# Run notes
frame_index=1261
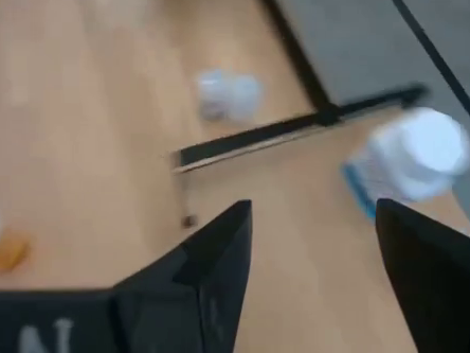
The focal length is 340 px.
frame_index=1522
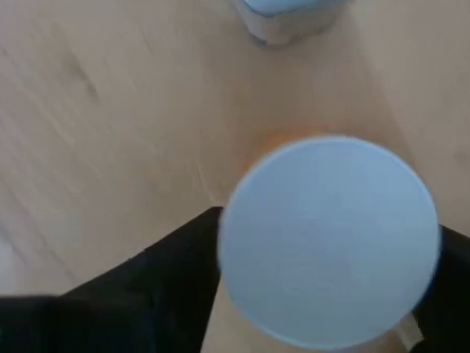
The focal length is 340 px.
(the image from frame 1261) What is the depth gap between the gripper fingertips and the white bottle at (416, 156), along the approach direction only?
3.0 inches.
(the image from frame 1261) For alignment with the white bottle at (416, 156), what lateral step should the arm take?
Right: 2.4 inches.
